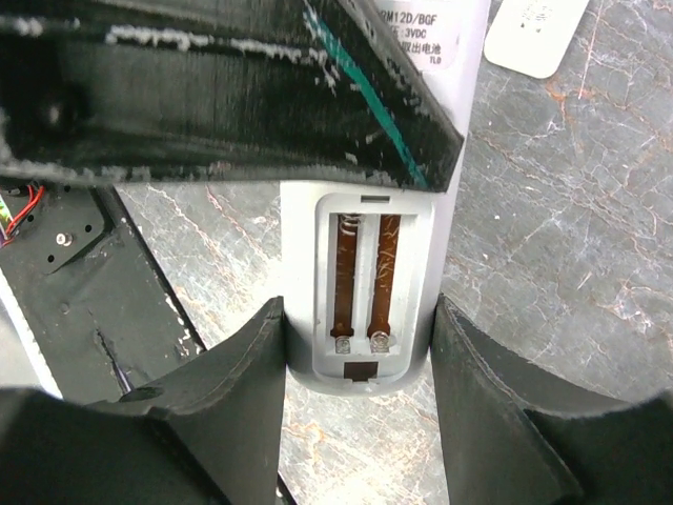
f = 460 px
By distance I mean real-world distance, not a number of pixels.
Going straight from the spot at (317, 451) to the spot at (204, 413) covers 264 millimetres.
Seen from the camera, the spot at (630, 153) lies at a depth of 269 millimetres.
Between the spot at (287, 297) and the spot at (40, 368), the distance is 338 millimetres.
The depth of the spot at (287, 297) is 122 millimetres.
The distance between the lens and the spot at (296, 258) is 116 millimetres.
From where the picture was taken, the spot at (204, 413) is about 65 millimetres away.
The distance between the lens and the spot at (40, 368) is 368 millimetres.
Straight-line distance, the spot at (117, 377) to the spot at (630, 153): 385 millimetres.
